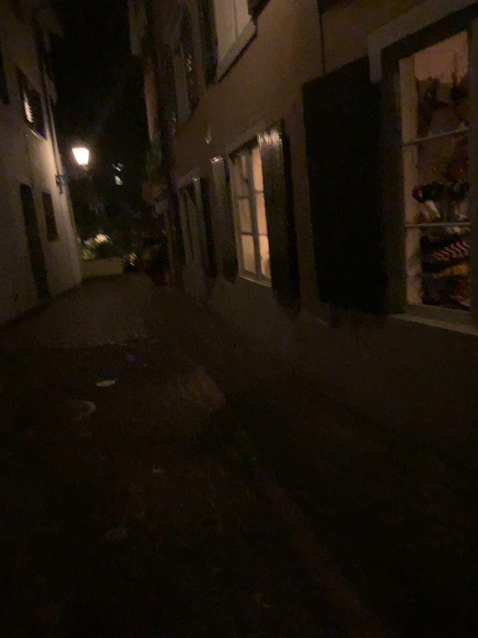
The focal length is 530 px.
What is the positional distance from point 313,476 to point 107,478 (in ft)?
4.27

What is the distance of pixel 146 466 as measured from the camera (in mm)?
3465

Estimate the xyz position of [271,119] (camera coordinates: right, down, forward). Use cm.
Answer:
(29, -164, 453)

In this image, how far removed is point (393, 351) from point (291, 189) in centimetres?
170

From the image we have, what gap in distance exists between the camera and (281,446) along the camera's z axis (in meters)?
3.51

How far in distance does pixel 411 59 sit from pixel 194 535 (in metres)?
3.01

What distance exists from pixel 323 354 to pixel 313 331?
22cm

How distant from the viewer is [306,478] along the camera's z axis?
9.98 feet

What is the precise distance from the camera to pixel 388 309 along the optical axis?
10.9 ft

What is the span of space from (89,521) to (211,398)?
6.12 ft

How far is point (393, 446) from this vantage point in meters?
3.25

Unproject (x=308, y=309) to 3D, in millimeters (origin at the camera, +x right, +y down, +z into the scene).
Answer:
(573, -24, 4301)

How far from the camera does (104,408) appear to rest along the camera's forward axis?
470 centimetres

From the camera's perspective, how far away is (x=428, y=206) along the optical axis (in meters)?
3.15

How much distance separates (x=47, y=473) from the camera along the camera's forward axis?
3.54 meters

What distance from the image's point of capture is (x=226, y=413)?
423 centimetres

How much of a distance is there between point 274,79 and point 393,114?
162 centimetres

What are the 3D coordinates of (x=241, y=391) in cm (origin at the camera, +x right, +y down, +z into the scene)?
(3, 71, 474)
